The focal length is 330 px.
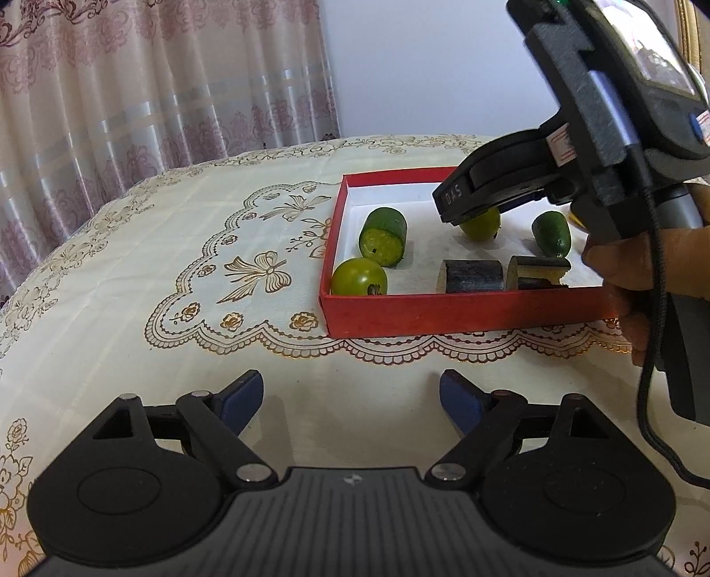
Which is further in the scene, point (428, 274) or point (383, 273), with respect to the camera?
point (428, 274)

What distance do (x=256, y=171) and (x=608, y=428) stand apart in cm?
52.4

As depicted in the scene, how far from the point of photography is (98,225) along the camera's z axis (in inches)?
17.69

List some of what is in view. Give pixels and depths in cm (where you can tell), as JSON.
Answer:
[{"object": "dark green fruit", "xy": [551, 233], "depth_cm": 21.8}, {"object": "red box", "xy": [444, 315], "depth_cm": 17.6}, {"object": "green tomato", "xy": [360, 278], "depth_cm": 18.9}, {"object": "lime", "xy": [482, 224]}]

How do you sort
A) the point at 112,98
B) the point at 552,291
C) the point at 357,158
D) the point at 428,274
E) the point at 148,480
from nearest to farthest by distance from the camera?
the point at 148,480 < the point at 552,291 < the point at 428,274 < the point at 357,158 < the point at 112,98

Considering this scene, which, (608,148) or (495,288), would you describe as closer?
(608,148)

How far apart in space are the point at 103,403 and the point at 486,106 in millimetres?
1256

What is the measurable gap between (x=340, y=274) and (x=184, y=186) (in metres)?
0.447

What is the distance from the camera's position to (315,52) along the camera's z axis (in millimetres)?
1040

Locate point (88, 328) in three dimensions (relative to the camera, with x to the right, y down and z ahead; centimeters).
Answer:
(-24.2, 3.0, 23.3)

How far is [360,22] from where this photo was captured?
920 mm

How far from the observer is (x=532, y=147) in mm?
107

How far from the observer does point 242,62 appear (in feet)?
2.696

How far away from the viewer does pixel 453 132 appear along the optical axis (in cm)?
107.8

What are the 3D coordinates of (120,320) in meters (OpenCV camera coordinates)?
(-0.200, 0.022, 0.236)

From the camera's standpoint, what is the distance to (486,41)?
2.632 ft

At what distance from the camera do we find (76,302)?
0.270 metres

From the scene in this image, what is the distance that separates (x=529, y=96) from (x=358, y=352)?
3.766ft
